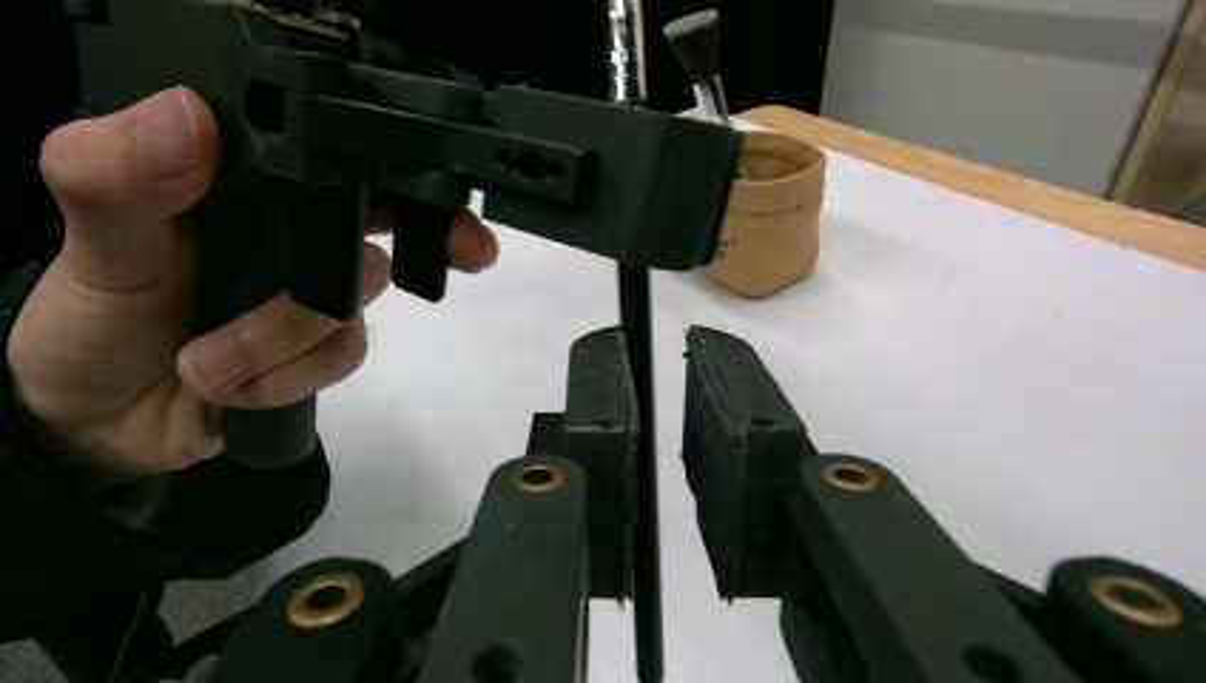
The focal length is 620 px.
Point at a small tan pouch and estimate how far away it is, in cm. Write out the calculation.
Position in the image: (769, 249)
Edge pixels: (751, 294), (798, 141)
Size in pixels = sqrt((798 - 751)^2 + (294 - 141)^2) = 160 px
True size: about 9.6 cm
Distance from the camera = focal length * true size / size in pixels = 620 * 9.6 / 160 = 37.2 cm
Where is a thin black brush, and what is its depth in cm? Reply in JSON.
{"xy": [692, 32], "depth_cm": 30.8}
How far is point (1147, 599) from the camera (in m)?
0.054
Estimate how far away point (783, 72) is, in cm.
146.0
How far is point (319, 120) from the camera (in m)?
0.111
